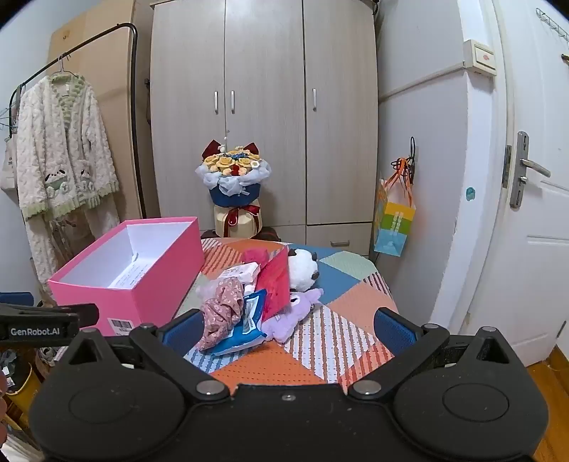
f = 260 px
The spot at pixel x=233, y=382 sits 31.1 centimetres from the camera.
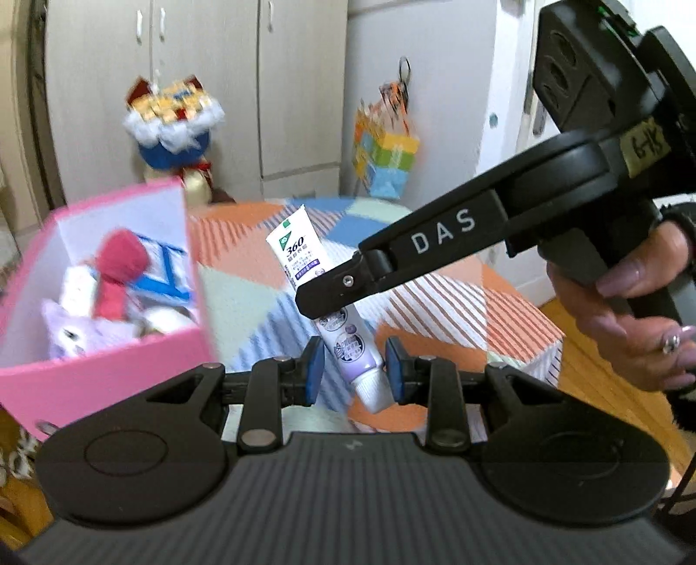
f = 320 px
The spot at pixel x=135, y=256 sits 29.0 centimetres from the camera.
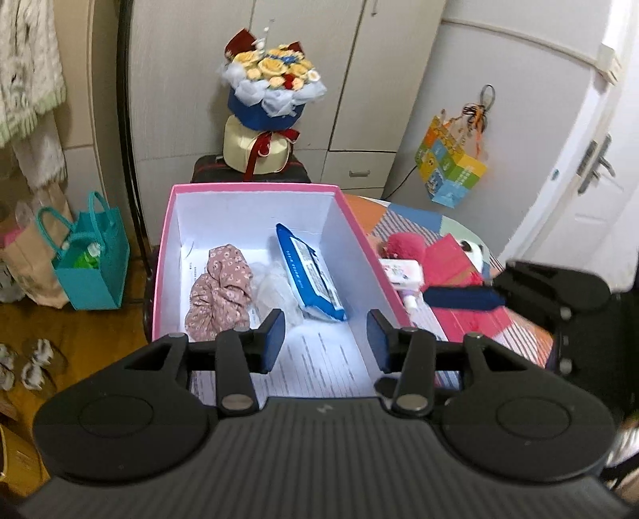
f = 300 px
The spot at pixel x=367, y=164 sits 125.3 centimetres from the camera.
